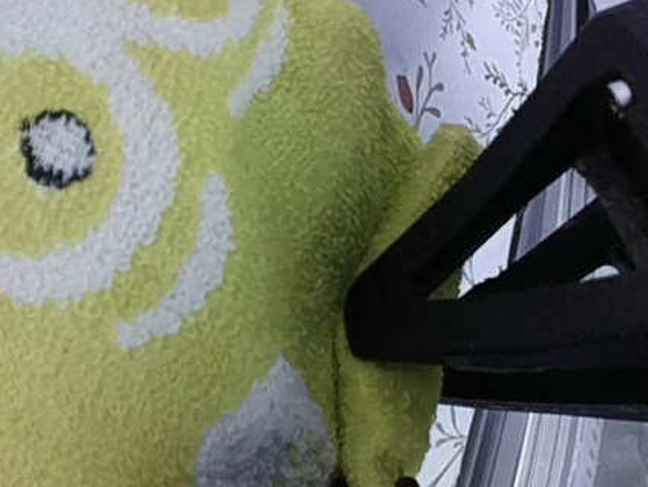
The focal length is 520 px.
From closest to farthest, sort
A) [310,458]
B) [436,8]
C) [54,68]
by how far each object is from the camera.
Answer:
[54,68], [310,458], [436,8]

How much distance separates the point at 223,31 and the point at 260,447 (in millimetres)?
62

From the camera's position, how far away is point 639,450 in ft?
1.36

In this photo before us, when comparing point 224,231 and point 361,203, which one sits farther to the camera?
point 361,203

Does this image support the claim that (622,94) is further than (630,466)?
No

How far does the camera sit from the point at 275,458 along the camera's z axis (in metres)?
0.08

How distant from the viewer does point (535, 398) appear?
0.10 meters

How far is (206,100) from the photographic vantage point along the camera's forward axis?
6.9 centimetres

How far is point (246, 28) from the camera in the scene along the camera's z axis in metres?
0.07

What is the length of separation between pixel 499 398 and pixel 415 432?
24 millimetres

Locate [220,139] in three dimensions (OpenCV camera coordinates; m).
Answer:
(-0.015, -0.014, 0.071)

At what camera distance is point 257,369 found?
2.96 inches

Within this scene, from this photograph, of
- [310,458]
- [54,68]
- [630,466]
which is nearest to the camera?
[54,68]

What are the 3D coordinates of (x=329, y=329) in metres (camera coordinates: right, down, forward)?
(0.001, 0.015, 0.090)

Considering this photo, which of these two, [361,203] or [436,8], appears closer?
[361,203]

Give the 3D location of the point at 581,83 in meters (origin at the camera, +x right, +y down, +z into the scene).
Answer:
(0.043, -0.027, 0.078)

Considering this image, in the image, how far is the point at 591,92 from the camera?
0.08 m

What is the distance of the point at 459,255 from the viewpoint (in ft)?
0.30

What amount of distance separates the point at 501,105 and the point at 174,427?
177 millimetres

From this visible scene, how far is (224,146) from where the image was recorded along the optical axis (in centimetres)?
7.2

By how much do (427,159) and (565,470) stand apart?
191 mm

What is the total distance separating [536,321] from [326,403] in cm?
3.7

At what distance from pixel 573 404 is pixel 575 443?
0.516 feet
